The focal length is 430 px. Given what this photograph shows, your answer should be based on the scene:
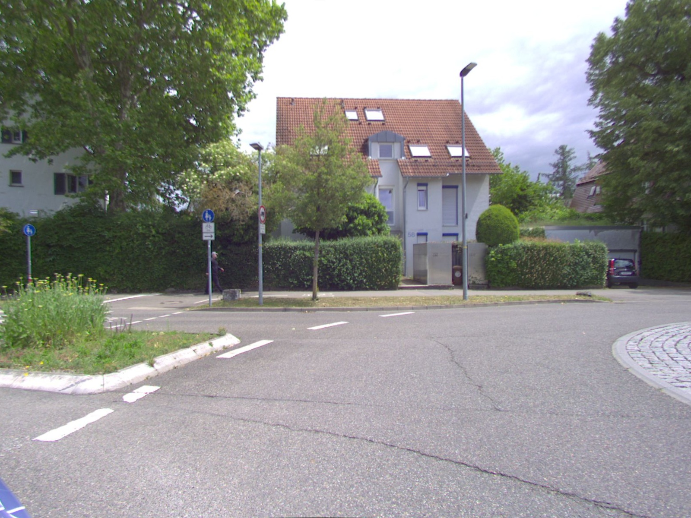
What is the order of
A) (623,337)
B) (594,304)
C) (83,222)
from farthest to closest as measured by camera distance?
(83,222)
(594,304)
(623,337)

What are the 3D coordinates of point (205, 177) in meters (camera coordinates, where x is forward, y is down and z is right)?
(17.81, -3.33, -5.88)

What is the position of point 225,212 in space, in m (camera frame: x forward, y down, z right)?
(18.00, -1.93, -5.11)

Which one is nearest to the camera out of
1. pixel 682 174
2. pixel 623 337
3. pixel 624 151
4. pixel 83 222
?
pixel 623 337

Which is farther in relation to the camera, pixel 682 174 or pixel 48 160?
pixel 48 160

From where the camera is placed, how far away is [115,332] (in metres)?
9.40

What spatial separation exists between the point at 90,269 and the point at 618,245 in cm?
2856

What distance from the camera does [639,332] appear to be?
8.81 meters

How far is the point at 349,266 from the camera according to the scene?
19001 mm

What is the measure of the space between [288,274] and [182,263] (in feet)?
15.1

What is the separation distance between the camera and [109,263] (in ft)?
58.2

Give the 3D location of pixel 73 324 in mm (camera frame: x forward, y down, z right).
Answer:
(7143, 1099, -4661)

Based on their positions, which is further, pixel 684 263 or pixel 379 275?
pixel 684 263

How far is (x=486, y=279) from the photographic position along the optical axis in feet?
67.5

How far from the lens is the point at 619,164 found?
24.4 metres

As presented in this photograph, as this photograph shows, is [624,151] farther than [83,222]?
Yes

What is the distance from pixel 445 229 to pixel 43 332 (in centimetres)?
2166

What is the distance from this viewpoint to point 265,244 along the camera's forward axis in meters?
19.0

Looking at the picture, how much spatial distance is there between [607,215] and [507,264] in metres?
12.8

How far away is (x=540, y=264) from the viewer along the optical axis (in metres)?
20.2

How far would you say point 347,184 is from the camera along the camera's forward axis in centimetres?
1354

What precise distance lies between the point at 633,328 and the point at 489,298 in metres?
7.16

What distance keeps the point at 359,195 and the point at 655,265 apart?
20711 millimetres
